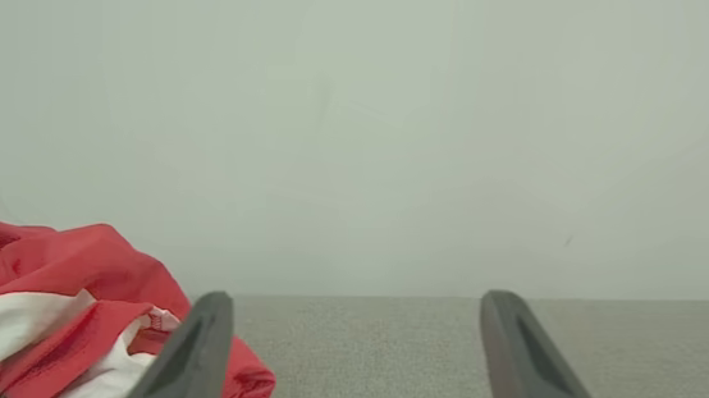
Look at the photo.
Say the depth of the spot at [446, 376]. -> 37.0 centimetres
Between the spot at [252, 238] and the spot at [193, 47], how far is it? -> 19.4 centimetres
From the spot at [3, 85], how far is the spot at [643, 27]? -> 61.8 centimetres
Where along the depth axis is the spot at [305, 143], counting from the camera? -> 63.6 centimetres
What is the distance between the spot at [305, 143] and the spot at [238, 108], measured point to point? -> 7.3 centimetres
Guess how far the spot at [252, 238] is from the lens. -> 65.6 centimetres
Tell me how far into the scene the spot at [238, 108] sits, measured from the camera. -> 62.4 centimetres
Let me know the depth of the spot at [3, 85]. -> 60.6 centimetres
